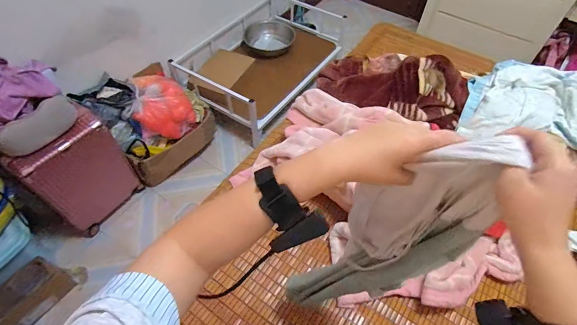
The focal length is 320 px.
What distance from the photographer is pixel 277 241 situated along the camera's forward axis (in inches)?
15.05

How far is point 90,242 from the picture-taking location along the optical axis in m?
1.400

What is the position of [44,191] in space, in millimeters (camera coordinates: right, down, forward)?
(-832, 101, 1109)

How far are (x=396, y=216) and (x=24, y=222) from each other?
1.233 m

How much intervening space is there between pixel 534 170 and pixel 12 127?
1266mm

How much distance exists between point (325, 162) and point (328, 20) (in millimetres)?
2162

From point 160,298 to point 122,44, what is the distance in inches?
56.25

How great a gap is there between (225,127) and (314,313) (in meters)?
1.235

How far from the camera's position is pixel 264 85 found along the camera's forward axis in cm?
195.2

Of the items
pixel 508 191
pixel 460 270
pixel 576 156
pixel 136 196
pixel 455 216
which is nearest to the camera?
pixel 508 191

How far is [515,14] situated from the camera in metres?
1.927

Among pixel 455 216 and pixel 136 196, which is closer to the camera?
pixel 455 216

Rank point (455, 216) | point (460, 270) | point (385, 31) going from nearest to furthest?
point (455, 216)
point (460, 270)
point (385, 31)

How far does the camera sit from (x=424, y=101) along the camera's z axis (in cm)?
128.3

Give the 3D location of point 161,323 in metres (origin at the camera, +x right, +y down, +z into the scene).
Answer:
(-0.103, 0.131, 0.262)

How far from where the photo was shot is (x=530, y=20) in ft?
6.221

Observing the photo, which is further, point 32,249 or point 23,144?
point 32,249

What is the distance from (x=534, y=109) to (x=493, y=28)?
121.1 cm

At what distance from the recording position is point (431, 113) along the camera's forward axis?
130.6cm

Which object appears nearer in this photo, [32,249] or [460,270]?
[460,270]

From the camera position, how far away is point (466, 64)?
1547mm

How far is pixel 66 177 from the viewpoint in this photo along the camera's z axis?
116.7cm

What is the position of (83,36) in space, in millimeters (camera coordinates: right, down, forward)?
(-799, -492, 1281)
